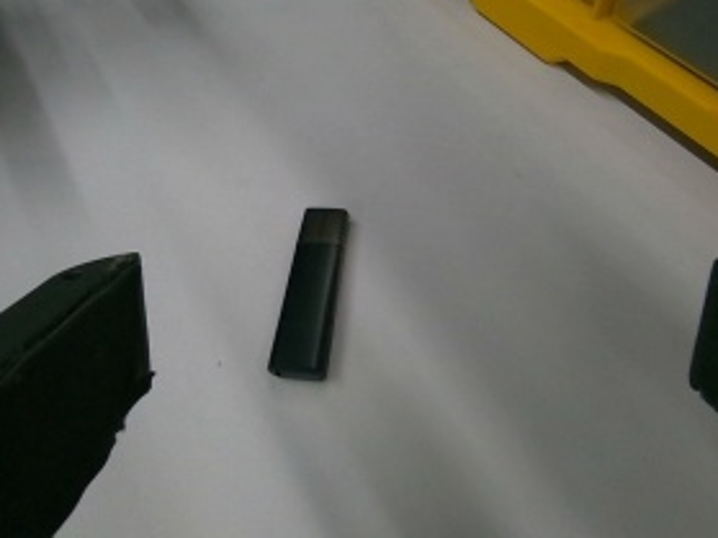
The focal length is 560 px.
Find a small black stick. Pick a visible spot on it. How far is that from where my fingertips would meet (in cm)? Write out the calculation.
Where the fingertips would meet: at (406, 261), depth ≈ 11.2 cm
Small black stick: at (310, 294), depth ≈ 18.3 cm
Ahead = object depth - fingertip depth = 18.3 - 11.2 = 7.1 cm
Right of the fingertips ≈ -2.6 cm
Down from the fingertips ≈ 1.5 cm
Straight-line distance = sqrt(ahead^2 + right^2 + down^2) = sqrt(7.1^2 + (-2.6)^2 + 1.5^2) = 7.7 cm
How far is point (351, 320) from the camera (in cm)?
18.7
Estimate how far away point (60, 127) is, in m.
0.252
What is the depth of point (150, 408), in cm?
17.6
